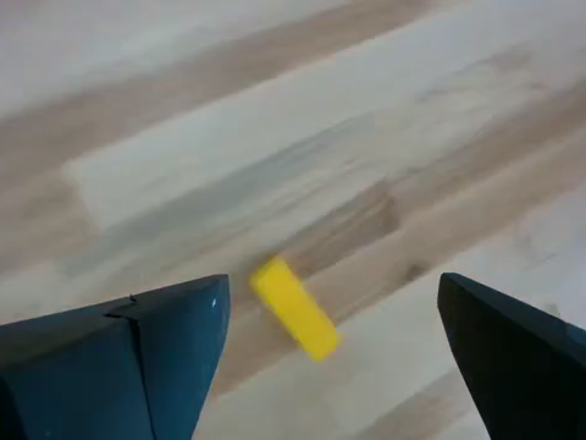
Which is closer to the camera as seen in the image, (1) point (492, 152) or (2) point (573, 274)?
(1) point (492, 152)

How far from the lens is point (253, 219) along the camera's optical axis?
0.262 m

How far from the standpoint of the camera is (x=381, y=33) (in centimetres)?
27.5

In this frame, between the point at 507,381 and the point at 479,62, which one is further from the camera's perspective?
the point at 479,62

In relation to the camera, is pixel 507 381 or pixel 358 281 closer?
pixel 507 381

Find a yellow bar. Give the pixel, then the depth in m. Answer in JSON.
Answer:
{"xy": [294, 309], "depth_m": 0.261}

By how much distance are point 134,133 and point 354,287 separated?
0.180m

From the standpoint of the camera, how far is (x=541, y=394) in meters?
0.067

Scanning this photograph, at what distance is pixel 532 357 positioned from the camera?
0.226 feet

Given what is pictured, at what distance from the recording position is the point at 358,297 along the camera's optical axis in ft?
0.954

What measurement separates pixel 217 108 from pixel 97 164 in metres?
0.079

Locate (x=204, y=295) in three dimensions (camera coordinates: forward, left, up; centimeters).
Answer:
(9.1, 2.0, -1.7)

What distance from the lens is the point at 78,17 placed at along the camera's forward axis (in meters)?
0.222

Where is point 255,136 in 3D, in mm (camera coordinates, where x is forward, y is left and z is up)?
(257, 24, 54)

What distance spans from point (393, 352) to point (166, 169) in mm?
214

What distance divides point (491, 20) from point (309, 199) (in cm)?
19.9

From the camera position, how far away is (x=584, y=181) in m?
0.343

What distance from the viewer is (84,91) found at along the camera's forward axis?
0.227 metres
